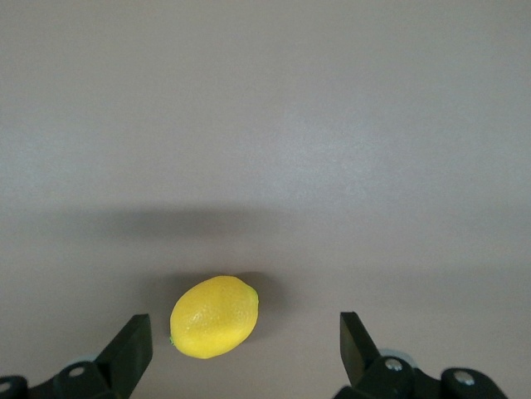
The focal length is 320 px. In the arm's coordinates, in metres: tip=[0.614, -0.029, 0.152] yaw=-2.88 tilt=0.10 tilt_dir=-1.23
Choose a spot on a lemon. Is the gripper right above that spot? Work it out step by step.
Lemon: at (212, 319)
Where the gripper would land: (256, 258)
Offset right in the picture ≈ -0.035 m
Offset up in the picture ≈ -0.039 m
Picture right, in the arm's axes = (cos(yaw), sin(yaw)) = (cos(-2.88), sin(-2.88)) = (-0.966, -0.259)
Picture up, in the arm's axes = (-sin(yaw), cos(yaw)) = (0.259, -0.966)
Move = offset right × picture right + offset up × picture up = -0.035 × (-0.966, -0.259) + (-0.039) × (0.259, -0.966) = (0.024, 0.047) m
Goal = tip + move = (0.614, -0.029) + (0.024, 0.047) = (0.638, 0.018) m
Length of the move = √(0.024² + 0.047²) = 0.053 m
Lined up (within 0.02 m)? 0.053 ≥ 0.02, so no
